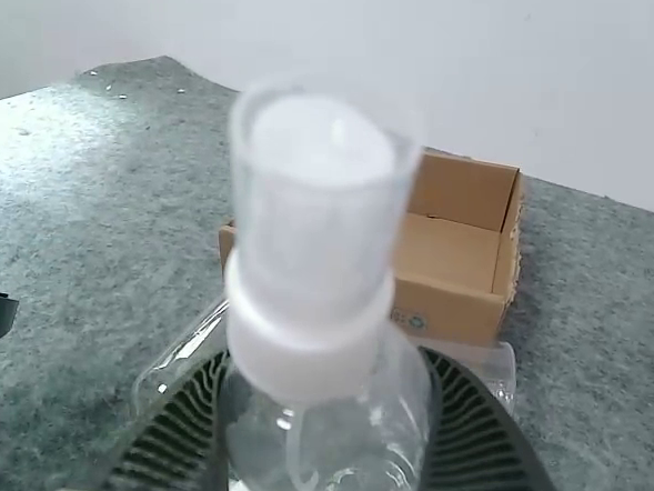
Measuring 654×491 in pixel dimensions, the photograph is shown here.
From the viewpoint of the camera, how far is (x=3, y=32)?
93.1 centimetres

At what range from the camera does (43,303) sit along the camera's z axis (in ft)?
1.036

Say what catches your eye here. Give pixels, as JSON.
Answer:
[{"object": "slick bottle", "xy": [328, 451]}]

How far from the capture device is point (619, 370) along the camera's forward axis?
25.3 centimetres

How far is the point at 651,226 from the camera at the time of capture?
36.6 cm

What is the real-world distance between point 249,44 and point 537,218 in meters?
0.431

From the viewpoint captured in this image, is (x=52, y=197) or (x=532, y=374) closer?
(x=532, y=374)

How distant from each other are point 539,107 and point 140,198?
1.210ft

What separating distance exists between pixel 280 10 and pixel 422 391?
573 mm

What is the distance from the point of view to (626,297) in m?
0.300

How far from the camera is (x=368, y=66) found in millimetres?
556

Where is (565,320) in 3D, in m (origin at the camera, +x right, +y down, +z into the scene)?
(0.137, 0.043, 0.284)

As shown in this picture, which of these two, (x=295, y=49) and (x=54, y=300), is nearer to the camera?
(x=54, y=300)

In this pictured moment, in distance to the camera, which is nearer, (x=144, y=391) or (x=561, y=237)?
(x=144, y=391)

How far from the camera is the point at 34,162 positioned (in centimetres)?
46.9

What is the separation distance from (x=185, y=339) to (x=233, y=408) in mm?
195

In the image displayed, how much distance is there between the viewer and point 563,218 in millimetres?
379

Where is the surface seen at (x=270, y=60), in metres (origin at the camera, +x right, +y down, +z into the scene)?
(-0.071, -0.231, 0.632)
